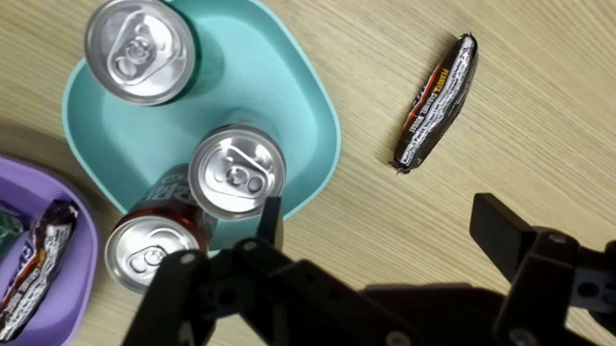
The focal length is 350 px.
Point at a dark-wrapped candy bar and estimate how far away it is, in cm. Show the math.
Position in the image: (436, 104)
Edge pixels: (396, 169), (477, 43)
Apparent span = sqrt((477 - 396)**2 + (169 - 43)**2) = 150 px
Real span ~ 11.8 cm
Distance = focal length * real span / apparent span = 350 * 11.8 / 150 = 27.5 cm
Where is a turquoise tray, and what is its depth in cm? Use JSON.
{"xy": [250, 57], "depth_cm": 28.3}
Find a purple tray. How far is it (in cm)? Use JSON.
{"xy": [63, 308], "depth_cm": 30.8}
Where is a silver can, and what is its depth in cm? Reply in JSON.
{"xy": [236, 173], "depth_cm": 19.7}
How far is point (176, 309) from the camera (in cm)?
8.8
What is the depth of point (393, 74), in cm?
30.2
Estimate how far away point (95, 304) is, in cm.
32.3
